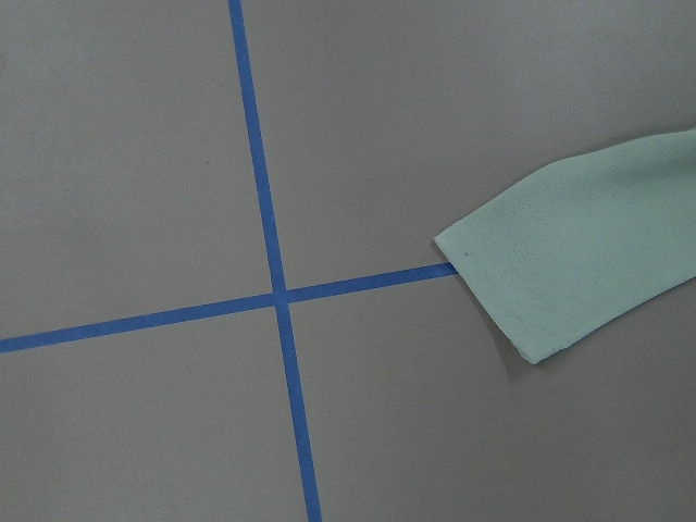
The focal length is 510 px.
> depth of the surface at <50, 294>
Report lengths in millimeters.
The camera is 382 millimeters from the surface at <50, 294>.
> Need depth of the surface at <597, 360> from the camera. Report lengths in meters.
Roughly 0.375 meters from the viewpoint.
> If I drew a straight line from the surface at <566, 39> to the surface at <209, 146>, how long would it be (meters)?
About 0.297 meters.
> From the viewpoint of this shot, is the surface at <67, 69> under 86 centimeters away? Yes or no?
Yes
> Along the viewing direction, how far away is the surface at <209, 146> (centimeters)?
Looks like 39.6 centimeters.
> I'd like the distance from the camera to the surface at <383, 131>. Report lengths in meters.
The depth is 0.397 meters.
